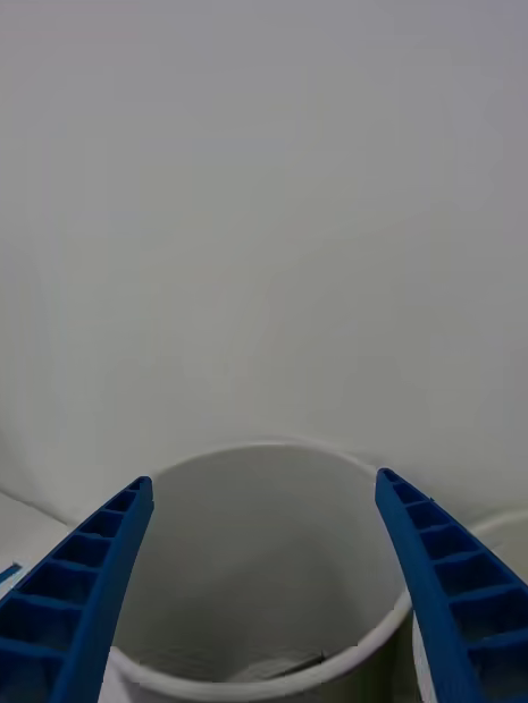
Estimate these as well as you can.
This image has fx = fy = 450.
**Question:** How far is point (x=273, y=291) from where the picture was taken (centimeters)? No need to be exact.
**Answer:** about 35 cm

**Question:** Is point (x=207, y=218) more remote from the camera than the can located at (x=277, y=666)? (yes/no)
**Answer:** no

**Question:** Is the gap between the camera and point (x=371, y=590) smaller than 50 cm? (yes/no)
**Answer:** yes

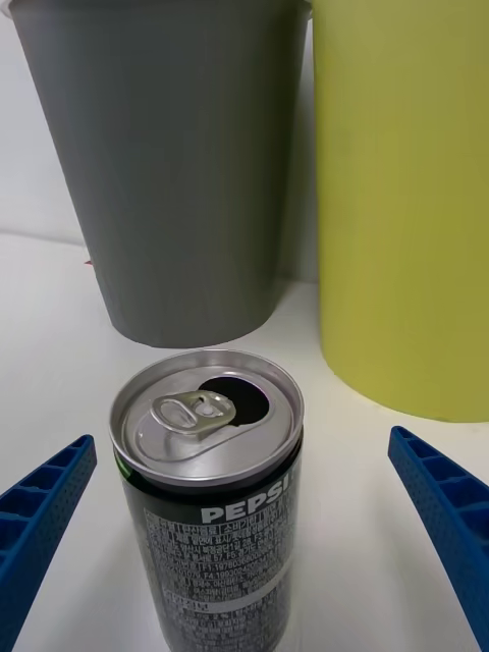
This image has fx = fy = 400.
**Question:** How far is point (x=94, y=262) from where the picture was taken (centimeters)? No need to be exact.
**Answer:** about 32 cm

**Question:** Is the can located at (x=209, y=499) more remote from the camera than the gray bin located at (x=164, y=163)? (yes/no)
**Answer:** no

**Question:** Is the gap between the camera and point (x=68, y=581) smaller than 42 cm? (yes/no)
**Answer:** yes

